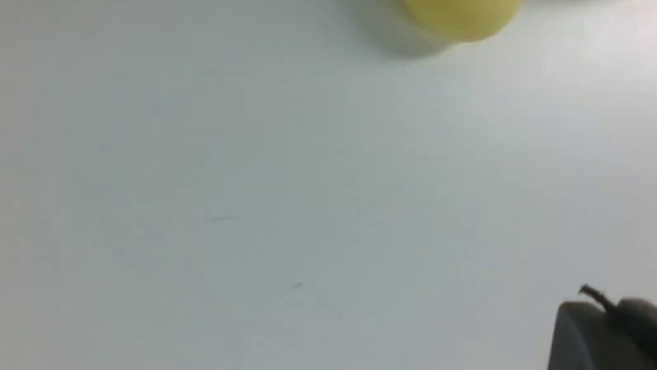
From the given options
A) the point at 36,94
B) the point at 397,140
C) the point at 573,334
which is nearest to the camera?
the point at 573,334

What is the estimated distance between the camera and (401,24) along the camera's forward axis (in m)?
0.30

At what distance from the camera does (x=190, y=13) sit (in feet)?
0.87

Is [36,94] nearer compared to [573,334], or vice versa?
[573,334]

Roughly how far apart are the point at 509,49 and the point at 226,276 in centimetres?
16.0

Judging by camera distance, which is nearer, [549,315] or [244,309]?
[244,309]

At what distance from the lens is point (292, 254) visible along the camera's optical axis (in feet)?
0.89

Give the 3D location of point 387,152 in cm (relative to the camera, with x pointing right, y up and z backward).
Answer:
(2.3, 1.3, -29.3)

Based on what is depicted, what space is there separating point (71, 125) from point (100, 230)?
0.118 feet

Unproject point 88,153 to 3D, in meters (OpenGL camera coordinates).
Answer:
(-0.080, 0.011, -0.246)

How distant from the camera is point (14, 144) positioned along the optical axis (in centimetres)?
23.7

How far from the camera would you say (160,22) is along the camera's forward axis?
26.0 cm

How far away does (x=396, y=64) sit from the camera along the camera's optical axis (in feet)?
0.98

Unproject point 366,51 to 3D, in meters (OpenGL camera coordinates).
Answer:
(0.015, 0.053, -0.293)

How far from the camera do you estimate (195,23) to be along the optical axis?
26.5 centimetres

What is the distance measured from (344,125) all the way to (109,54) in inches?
3.56

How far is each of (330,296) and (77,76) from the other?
0.390ft

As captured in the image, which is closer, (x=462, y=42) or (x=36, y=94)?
(x=36, y=94)

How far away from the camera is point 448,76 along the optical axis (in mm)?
309

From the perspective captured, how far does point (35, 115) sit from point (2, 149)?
1.5cm

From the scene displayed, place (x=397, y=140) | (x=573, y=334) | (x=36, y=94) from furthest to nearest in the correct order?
(x=397, y=140) > (x=36, y=94) > (x=573, y=334)

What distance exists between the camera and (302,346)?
271 mm

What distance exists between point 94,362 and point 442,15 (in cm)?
17.6
